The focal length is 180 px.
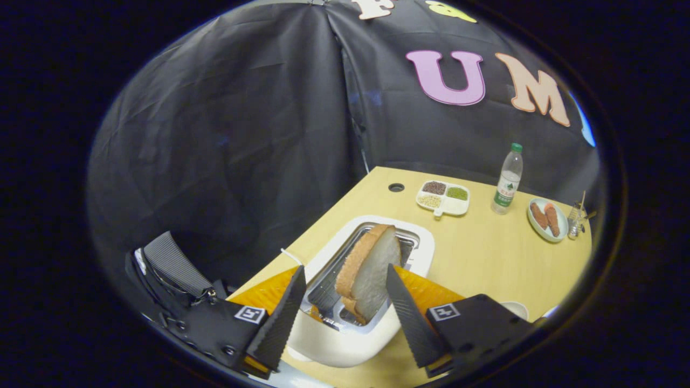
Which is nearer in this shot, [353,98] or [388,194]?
[388,194]

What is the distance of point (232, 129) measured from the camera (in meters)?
0.477

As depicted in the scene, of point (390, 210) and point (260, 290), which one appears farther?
point (390, 210)

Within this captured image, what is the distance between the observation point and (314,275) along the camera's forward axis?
16.3 centimetres

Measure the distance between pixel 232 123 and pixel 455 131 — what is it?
0.868 metres

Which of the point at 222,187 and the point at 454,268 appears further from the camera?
the point at 222,187

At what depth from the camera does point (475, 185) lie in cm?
52.9

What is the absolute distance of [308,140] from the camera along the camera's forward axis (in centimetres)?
69.4

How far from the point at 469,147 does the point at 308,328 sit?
82.1cm

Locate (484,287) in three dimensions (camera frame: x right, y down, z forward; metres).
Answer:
(0.260, 0.190, 0.221)

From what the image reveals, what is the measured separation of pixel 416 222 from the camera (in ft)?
1.381

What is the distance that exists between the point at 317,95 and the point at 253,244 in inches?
30.61

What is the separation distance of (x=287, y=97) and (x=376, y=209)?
0.606 meters

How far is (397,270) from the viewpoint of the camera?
0.123m

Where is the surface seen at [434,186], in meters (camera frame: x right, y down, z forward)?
(0.275, -0.055, 0.525)

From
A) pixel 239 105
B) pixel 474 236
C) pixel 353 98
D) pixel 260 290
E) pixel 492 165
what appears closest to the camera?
pixel 260 290

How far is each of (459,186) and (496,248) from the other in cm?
28.0

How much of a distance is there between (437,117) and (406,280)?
758 millimetres

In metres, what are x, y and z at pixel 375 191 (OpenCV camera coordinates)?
(0.088, -0.038, 0.586)

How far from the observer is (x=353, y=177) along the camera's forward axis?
2.971ft

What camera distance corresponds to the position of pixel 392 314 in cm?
11.5

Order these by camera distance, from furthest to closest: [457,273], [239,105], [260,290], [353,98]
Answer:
[353,98]
[239,105]
[457,273]
[260,290]

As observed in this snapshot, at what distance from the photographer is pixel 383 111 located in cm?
71.7
